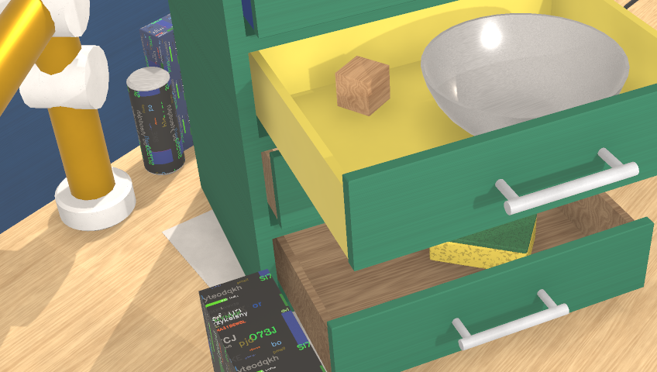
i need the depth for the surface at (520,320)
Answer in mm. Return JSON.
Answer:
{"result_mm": 964}
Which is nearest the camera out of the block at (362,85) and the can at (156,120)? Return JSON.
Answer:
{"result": "block"}
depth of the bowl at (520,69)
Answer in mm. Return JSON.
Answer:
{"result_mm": 973}
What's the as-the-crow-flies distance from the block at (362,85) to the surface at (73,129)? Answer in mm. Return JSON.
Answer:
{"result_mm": 385}
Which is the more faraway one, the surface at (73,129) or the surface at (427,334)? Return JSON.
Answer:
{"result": "surface at (73,129)"}
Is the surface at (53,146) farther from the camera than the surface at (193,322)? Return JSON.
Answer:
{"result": true}
